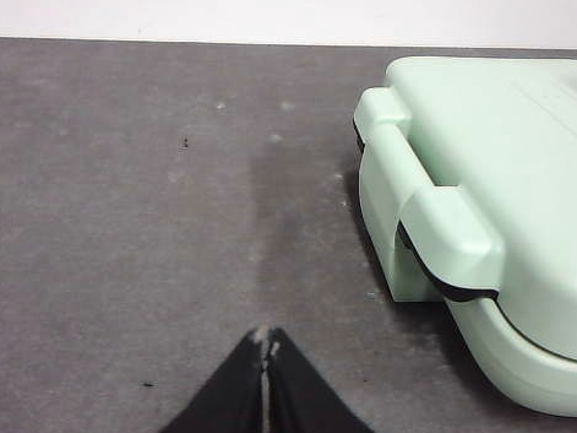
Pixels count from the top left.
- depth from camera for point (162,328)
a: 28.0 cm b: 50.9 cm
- a
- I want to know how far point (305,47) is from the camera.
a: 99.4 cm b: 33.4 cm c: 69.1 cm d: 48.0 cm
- c
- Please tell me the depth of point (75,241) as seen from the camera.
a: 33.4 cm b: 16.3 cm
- a
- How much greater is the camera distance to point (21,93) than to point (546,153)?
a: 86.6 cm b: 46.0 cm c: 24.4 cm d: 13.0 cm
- c
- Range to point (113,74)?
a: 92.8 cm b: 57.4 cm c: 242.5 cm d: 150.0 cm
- b
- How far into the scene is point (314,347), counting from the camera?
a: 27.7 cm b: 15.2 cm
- a
